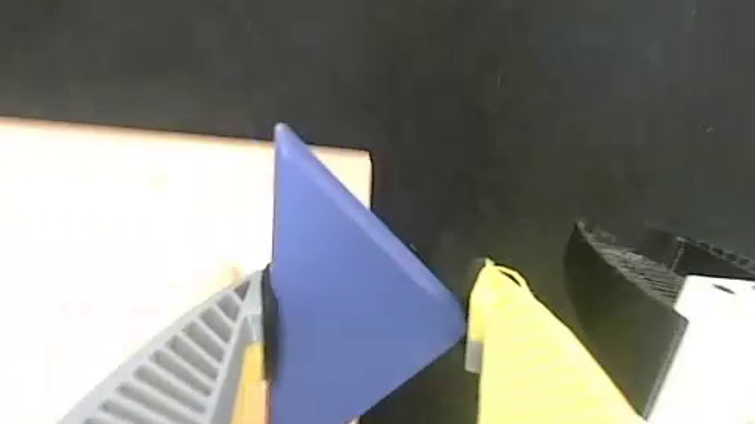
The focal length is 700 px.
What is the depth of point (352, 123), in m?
0.217
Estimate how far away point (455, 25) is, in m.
0.231
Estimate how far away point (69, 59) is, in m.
0.192
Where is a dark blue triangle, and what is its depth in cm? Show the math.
Position in the image: (365, 315)
Edge pixels: (278, 300), (459, 304)
Size in the image = sqrt((459 - 278)^2 + (304 - 300)^2) = 181 px
Real size: about 3.2 cm
Depth = focal length * real size / size in the image = 700 * 3.2 / 181 = 12.4 cm
